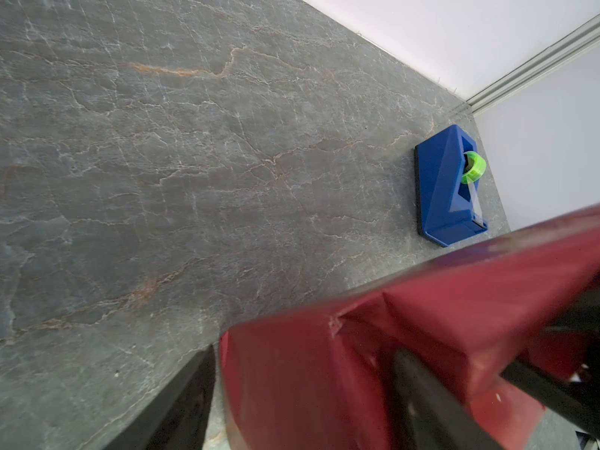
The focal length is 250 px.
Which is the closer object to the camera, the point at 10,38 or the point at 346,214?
the point at 10,38

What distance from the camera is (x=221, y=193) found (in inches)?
8.55

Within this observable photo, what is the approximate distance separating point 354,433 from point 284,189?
200 mm

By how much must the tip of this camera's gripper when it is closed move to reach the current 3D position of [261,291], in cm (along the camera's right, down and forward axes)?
(-3.1, 0.2, 11.9)

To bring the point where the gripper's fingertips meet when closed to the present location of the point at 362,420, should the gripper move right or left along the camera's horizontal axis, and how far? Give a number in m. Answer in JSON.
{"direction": "right", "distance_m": 0.021}

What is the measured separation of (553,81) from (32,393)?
2.965 ft

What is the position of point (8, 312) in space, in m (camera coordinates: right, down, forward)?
(-0.156, 0.044, 0.135)

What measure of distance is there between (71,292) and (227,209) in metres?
0.111

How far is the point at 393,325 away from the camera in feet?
0.297

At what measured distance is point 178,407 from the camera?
0.070 metres

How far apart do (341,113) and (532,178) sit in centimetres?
51.0

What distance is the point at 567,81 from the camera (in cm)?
54.3

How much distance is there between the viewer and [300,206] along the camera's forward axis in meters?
0.260

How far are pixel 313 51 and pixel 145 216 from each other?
0.295m

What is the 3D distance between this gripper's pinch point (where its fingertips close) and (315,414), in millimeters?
18

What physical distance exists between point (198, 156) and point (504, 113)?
741 millimetres

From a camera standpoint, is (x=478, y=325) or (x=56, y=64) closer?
(x=478, y=325)

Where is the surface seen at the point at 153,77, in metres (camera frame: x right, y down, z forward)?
(-0.124, -0.116, 0.211)

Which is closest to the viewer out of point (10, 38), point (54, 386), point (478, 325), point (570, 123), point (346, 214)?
point (478, 325)

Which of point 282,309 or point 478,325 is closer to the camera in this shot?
point 478,325

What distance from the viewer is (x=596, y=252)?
3.36 inches

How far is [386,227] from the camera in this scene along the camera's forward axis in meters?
0.326

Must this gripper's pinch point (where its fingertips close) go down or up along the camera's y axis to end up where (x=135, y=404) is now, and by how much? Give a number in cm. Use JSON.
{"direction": "down", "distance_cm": 5.1}

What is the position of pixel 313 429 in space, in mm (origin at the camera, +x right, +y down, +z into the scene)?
(5, 72, 96)

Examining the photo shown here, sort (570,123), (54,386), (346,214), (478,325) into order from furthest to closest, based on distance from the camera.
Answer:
1. (570,123)
2. (346,214)
3. (54,386)
4. (478,325)

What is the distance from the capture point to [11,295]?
0.137 metres

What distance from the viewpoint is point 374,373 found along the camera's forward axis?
89mm
